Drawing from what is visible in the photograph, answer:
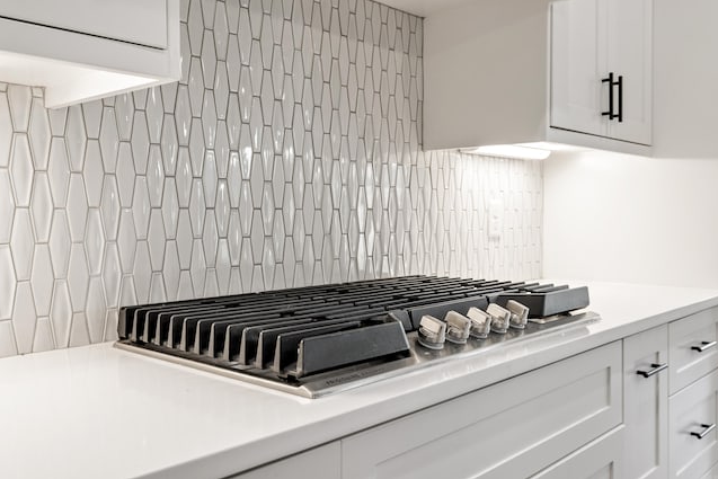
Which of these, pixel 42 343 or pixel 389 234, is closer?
pixel 42 343

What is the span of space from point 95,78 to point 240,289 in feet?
2.19

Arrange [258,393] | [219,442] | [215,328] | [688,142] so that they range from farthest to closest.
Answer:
1. [688,142]
2. [215,328]
3. [258,393]
4. [219,442]

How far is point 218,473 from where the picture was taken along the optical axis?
28.9 inches

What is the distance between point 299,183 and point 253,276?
29 centimetres

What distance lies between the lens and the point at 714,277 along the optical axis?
2.31 m

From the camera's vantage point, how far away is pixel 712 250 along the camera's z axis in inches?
91.2

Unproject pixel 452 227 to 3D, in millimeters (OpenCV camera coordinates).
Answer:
(318, -42, 2289)

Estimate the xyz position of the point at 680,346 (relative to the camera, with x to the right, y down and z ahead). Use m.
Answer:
(0.92, 0.31, 1.93)

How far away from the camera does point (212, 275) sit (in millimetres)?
1582

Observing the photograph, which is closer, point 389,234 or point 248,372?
point 248,372

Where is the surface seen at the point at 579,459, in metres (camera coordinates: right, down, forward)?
(0.46, 0.46, 1.40)

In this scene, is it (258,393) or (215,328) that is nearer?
(258,393)

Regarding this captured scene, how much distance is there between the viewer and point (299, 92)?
1.78 meters

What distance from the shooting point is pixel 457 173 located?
7.58 ft

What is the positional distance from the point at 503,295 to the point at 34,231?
1011 millimetres

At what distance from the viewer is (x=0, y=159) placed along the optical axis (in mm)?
1224

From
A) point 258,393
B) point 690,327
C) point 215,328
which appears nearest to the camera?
point 258,393

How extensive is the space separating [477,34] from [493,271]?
2.82ft

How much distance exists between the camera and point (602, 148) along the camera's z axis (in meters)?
2.19

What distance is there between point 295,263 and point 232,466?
1044 millimetres

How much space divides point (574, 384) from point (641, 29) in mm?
1563

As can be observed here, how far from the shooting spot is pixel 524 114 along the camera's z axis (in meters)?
1.93
